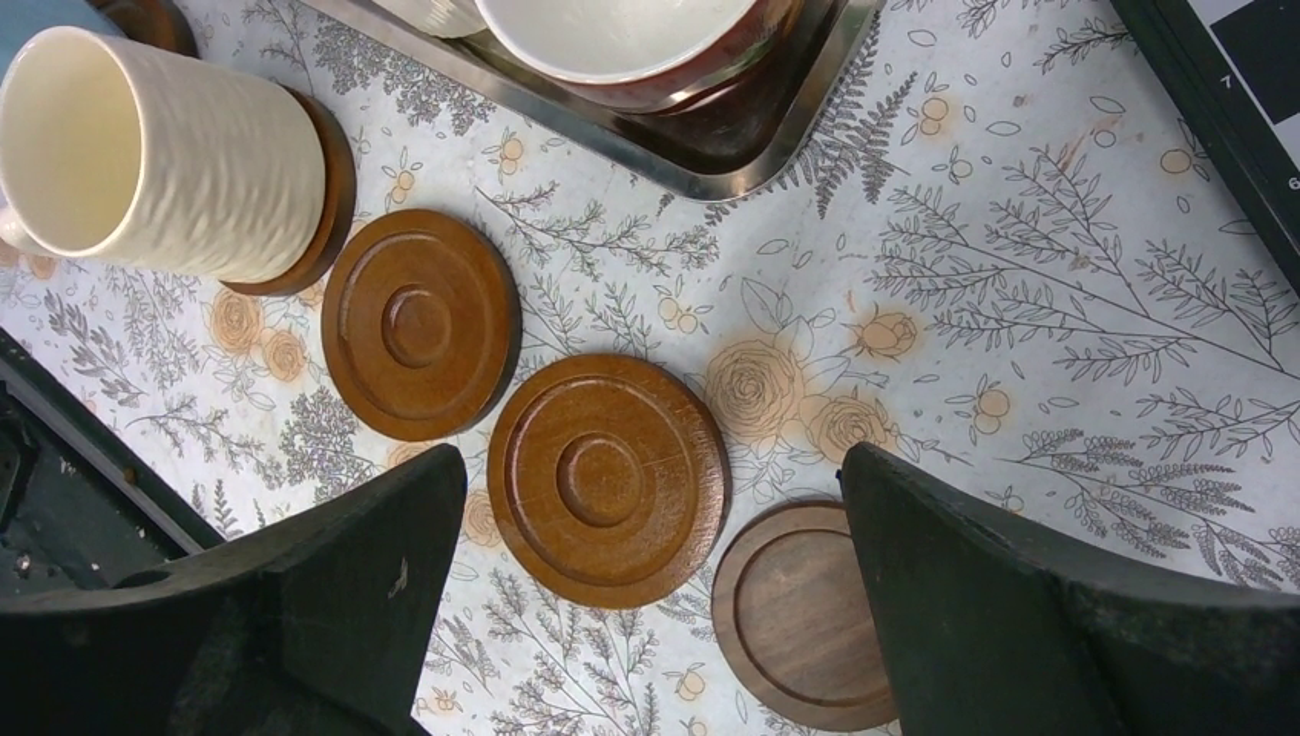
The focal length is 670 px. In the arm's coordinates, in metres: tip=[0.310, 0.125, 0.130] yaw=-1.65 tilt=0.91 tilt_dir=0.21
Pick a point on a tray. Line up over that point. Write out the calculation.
Tray: pixel (710, 152)
Going straight down, the gripper lands at: (763, 417)
Gap right in the picture ≈ -0.020 m
Gap up in the picture ≈ 0.107 m
Picture right, in the arm's axes = (cos(yaw), sin(yaw)) = (cos(-1.65), sin(-1.65)) = (-0.079, -0.997)
Picture up, in the arm's axes = (-sin(yaw), cos(yaw)) = (0.997, -0.079)
Move = gap right × picture right + gap up × picture up = -0.020 × (-0.079, -0.997) + 0.107 × (0.997, -0.079) = (0.108, 0.011) m
Target = tip + move = (0.310, 0.125) + (0.108, 0.011) = (0.418, 0.136) m
Length of the move = √(0.108² + 0.011²) = 0.109 m
Lined up before moving (within 0.02 m)? 0.109 ≥ 0.02, so no
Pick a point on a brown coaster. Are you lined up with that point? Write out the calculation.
Brown coaster: pixel (607, 453)
Going straight down, the gripper lands at: (763, 417)
Gap right in the picture ≈ -0.066 m
Gap up in the picture ≈ -0.016 m
Picture right, in the arm's axes = (cos(yaw), sin(yaw)) = (cos(-1.65), sin(-1.65)) = (-0.079, -0.997)
Picture up, in the arm's axes = (-sin(yaw), cos(yaw)) = (0.997, -0.079)
Move = gap right × picture right + gap up × picture up = -0.066 × (-0.079, -0.997) + (-0.016) × (0.997, -0.079) = (-0.011, 0.067) m
Target = tip + move = (0.310, 0.125) + (-0.011, 0.067) = (0.299, 0.192) m
Length of the move = √((-0.011)² + 0.067²) = 0.068 m
Lined up (within 0.02 m)? 0.068 ≥ 0.02, so no
